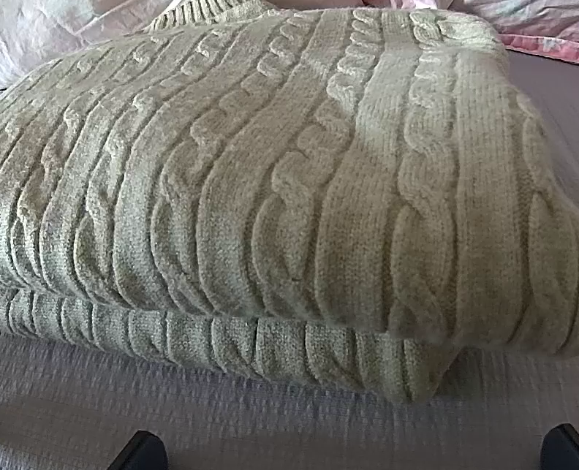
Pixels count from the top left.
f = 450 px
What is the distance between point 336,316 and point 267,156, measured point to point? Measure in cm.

about 3.6 cm

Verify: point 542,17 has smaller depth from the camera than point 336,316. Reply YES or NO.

NO

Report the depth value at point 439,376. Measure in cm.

about 10.0 cm

